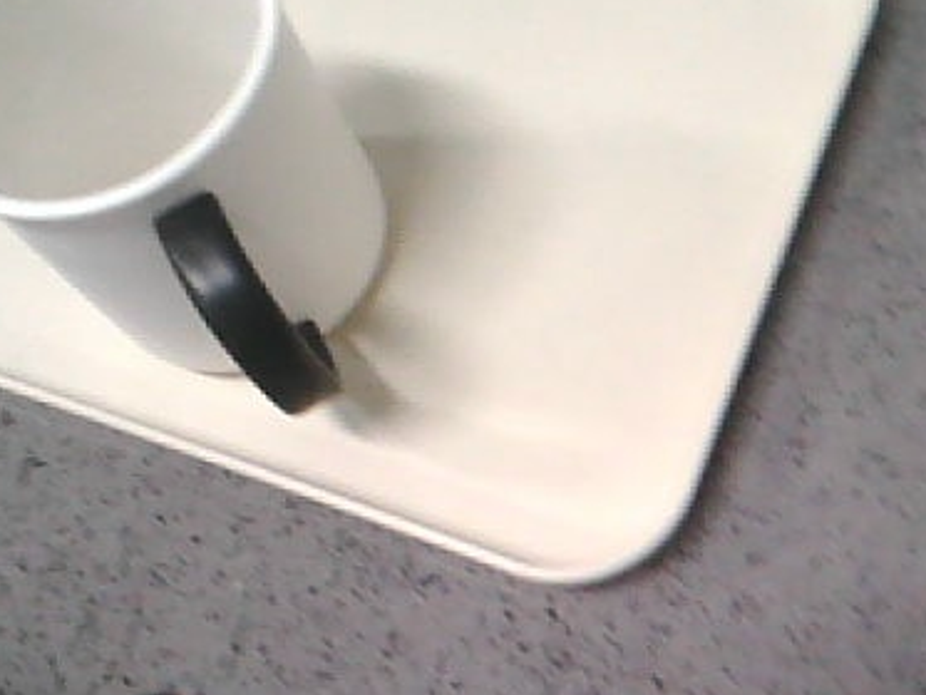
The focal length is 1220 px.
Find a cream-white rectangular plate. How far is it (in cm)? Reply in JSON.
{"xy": [587, 70], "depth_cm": 38.0}
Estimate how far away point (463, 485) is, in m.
0.326
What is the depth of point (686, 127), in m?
0.363
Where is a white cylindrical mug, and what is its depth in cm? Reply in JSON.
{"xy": [122, 95], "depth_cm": 34.1}
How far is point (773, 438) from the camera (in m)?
0.315
